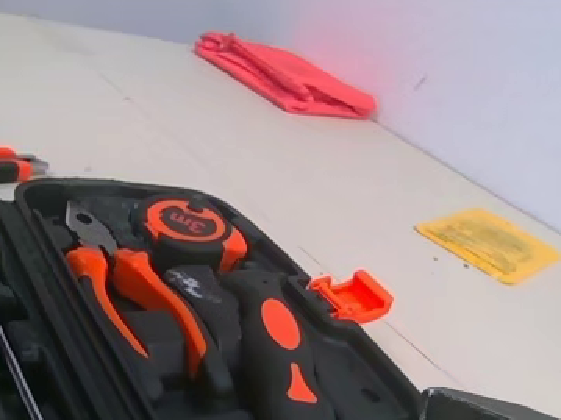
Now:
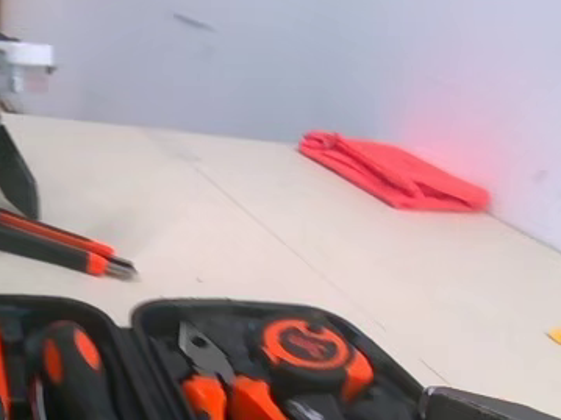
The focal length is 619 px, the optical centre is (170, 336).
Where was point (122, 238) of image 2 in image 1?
[10, 125]
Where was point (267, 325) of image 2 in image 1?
[151, 204]
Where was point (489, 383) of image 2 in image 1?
[358, 267]
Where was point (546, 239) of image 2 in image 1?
[423, 146]
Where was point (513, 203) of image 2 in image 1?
[396, 111]
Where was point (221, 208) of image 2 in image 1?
[113, 102]
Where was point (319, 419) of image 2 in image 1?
[195, 285]
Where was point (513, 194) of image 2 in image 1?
[396, 101]
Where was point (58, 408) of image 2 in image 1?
out of view
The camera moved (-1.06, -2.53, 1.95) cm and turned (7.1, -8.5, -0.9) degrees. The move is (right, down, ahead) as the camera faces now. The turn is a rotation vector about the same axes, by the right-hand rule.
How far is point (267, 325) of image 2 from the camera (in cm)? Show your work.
In image 1: (151, 204)
Lens distortion: small
With the camera's turn undone = (151, 204) rotated by (-7.1, 8.5, 0.9) degrees = (244, 282)
Parallax in y = 282 - 325 = -43 px
Pixels from centre = 282 - 336 = -54 px
Depth = (focal length × move down - pixels from centre × move ahead) / parallax = (619 × (-2.53) - (-54) × 1.95) / (-43) = (-1566.07 - (-105.3)) / (-43) = -1460.77 / (-43) = 34.0 cm
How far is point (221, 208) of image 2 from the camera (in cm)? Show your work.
In image 1: (113, 102)
Lens distortion: small
With the camera's turn undone = (113, 102) rotated by (-7.1, 8.5, 0.9) degrees = (209, 187)
Parallax in y = 187 - 208 = -21 px
Pixels from centre = 187 - 336 = -149 px
Depth = (focal length × move down - pixels from centre × move ahead) / parallax = (619 × (-2.53) - (-149) × 1.95) / (-21) = (-1566.07 - (-290.55)) / (-21) = -1275.52 / (-21) = 60.7 cm
